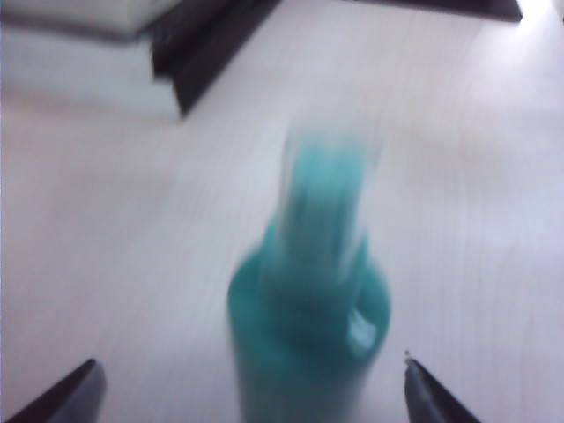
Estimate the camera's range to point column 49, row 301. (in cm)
roughly 18.4 cm

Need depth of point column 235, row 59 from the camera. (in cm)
roughly 35.2 cm

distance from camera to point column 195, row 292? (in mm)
roughly 191 mm

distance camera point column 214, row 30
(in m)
roughly 0.330 m

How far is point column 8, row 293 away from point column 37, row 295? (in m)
roughly 0.014 m

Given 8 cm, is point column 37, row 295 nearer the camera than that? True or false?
false

